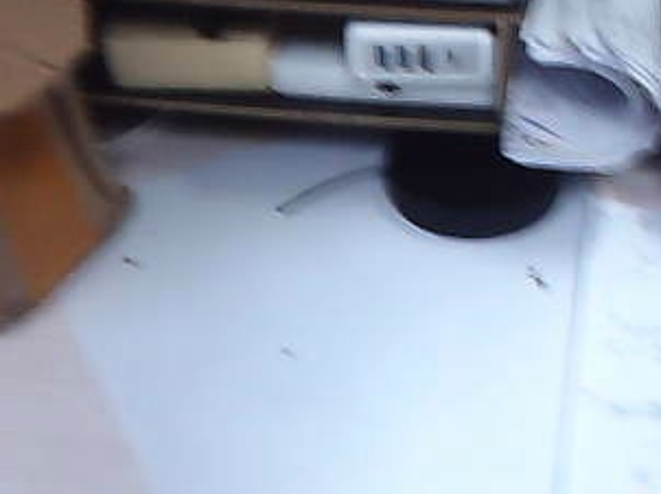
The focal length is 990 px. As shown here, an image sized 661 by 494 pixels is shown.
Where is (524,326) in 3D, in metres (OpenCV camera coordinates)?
(0.093, 0.039, 0.472)

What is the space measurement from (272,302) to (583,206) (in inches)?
7.05

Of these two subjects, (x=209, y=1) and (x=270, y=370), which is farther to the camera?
(x=209, y=1)

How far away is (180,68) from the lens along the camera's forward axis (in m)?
0.563

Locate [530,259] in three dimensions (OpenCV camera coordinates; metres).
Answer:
(0.104, 0.006, 0.509)

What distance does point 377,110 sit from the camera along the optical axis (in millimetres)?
550

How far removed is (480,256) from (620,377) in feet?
0.347

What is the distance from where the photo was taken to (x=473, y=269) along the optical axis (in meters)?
0.508

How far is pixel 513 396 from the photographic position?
1.442 ft

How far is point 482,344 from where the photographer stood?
0.465 meters

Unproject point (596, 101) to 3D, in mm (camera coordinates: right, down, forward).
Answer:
(135, -74, 495)

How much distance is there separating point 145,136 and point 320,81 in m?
0.134

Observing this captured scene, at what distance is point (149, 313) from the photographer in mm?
505

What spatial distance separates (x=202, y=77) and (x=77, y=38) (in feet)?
0.466

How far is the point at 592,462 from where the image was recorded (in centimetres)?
40.7

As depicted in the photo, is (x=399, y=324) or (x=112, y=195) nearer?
(x=399, y=324)

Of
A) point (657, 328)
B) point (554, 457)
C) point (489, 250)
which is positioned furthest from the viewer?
point (489, 250)

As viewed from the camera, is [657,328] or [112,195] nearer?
[657,328]

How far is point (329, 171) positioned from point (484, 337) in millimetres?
164

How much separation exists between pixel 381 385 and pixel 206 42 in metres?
0.219

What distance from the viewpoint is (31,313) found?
0.512 m

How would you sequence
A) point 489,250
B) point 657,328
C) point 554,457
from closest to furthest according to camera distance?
point 554,457 < point 657,328 < point 489,250

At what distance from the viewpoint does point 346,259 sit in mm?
523
